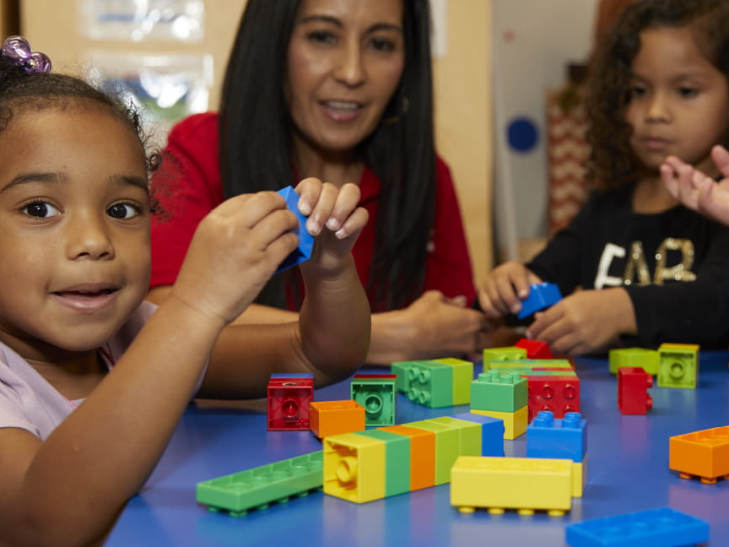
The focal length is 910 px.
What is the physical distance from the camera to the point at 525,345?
3.73 feet

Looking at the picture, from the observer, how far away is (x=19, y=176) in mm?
783

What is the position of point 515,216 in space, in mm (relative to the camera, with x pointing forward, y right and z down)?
(2716, 454, -172)

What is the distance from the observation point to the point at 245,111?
4.84 feet

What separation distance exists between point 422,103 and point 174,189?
1.48ft

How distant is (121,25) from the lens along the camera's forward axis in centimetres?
196

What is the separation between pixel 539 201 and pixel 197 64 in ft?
4.02

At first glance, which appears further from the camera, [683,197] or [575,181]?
[575,181]

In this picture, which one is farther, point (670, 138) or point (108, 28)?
point (108, 28)

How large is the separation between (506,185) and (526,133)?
0.29 m

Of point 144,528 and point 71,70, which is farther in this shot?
point 71,70

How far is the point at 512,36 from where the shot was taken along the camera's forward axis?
273cm

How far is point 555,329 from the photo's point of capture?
1194mm

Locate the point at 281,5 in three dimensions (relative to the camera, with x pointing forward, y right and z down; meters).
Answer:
(1.45, -0.13, -0.42)

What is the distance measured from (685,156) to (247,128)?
773mm

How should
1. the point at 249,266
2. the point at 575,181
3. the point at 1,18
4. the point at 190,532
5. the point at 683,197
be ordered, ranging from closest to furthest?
the point at 190,532 → the point at 249,266 → the point at 683,197 → the point at 1,18 → the point at 575,181

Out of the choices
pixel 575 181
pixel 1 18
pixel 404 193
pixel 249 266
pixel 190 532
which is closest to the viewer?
pixel 190 532

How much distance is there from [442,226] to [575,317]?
0.51 m

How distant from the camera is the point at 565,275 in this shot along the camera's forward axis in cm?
167

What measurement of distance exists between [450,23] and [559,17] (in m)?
0.86

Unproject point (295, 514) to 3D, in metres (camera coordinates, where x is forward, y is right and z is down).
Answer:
(0.59, -0.04, 0.16)

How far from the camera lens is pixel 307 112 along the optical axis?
1.51 meters

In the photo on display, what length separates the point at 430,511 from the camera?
1.95ft
